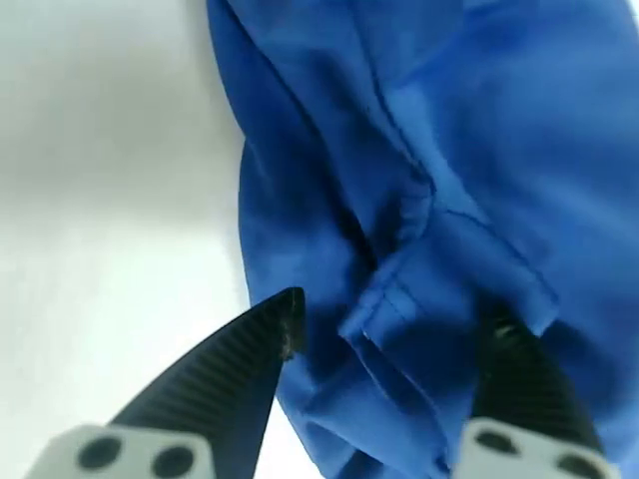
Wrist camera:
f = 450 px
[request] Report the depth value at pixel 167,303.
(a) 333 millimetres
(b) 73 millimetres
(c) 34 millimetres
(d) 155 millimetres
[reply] d
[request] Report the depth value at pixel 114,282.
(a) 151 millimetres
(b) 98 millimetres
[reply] a
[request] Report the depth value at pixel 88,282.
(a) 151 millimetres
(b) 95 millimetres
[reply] a
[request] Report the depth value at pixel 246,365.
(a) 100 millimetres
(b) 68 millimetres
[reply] a
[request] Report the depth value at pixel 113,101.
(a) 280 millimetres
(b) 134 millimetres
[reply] b
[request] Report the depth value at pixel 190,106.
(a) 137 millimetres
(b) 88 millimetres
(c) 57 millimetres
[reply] a
